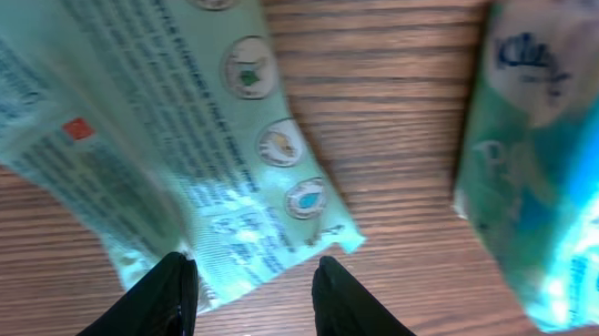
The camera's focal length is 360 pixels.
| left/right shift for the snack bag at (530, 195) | Right 0.068 metres |
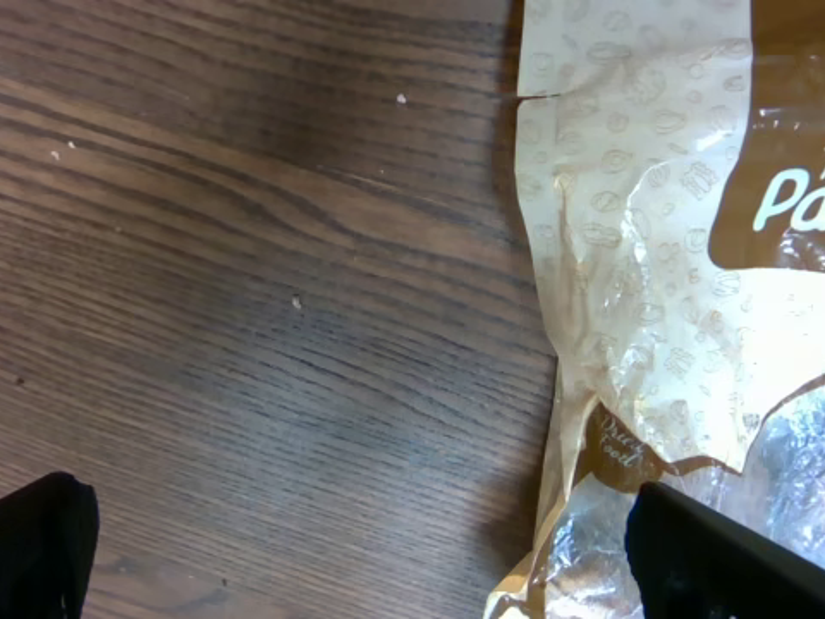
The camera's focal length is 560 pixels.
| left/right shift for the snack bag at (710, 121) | Right 0.071 metres |
